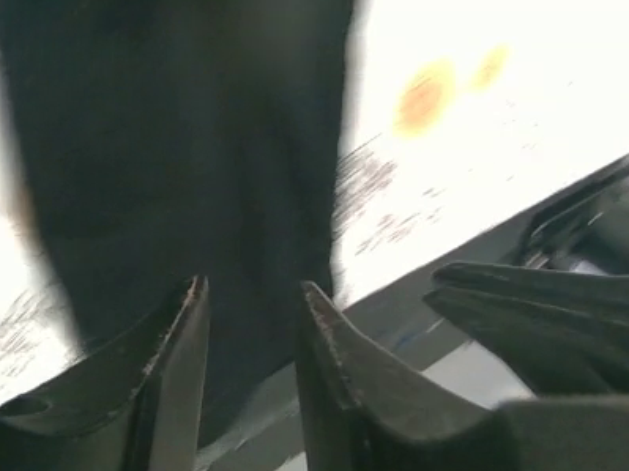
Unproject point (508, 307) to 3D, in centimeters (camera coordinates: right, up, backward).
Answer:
(4.7, -1.8, -15.7)

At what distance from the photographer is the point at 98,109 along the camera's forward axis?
0.495 ft

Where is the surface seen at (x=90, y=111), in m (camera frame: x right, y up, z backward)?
(-0.056, 0.031, -0.150)

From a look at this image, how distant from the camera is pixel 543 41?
29.9 cm

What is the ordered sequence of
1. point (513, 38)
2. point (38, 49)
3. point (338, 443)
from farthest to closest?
point (513, 38)
point (38, 49)
point (338, 443)

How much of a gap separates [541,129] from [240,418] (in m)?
0.23

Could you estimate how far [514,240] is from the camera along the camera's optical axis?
16.90 inches

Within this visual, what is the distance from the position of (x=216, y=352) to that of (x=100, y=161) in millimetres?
99

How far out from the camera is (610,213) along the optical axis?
1.576 feet

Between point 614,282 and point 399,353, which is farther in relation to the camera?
point 399,353

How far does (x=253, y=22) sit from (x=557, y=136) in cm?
26.4

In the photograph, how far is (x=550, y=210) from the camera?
44.4 centimetres

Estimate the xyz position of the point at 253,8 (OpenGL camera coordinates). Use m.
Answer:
(-0.017, 0.061, -0.164)

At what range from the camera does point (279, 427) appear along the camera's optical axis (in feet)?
1.12

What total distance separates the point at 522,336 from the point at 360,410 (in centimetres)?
9.8

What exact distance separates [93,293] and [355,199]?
12.1cm

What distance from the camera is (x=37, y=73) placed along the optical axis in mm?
137

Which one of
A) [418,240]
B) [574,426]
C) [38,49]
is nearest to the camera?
[574,426]

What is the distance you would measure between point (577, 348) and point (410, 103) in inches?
5.14

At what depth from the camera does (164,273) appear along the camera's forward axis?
0.19 meters

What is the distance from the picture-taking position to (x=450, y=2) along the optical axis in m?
0.23

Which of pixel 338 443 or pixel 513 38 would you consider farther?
pixel 513 38

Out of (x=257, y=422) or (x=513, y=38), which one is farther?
(x=257, y=422)
